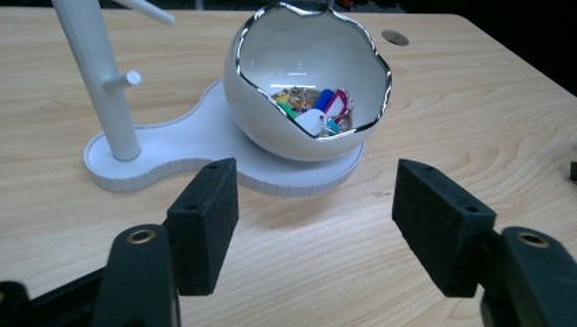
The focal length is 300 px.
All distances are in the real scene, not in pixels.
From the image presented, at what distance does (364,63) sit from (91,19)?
0.205 meters

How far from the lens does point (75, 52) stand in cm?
16.1

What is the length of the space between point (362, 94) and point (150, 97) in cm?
20.8

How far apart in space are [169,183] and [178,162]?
0.018m

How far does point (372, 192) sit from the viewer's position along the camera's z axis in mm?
277

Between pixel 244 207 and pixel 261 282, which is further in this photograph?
pixel 244 207

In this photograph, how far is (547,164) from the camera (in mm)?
361

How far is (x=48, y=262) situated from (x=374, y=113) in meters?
0.253

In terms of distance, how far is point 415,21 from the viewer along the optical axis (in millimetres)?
560

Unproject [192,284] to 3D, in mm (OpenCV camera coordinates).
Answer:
(-25, 31, 75)

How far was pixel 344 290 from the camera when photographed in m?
0.215

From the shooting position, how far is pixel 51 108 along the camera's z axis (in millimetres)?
263

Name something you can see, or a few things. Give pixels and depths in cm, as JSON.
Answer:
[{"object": "bowl", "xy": [300, 47], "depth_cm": 27.2}]

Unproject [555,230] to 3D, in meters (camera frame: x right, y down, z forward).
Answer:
(0.268, 0.067, 0.295)

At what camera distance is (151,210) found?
223mm

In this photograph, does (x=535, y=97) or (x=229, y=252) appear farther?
(x=535, y=97)

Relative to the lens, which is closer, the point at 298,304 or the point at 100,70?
the point at 100,70

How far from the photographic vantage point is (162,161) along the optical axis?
0.234 m
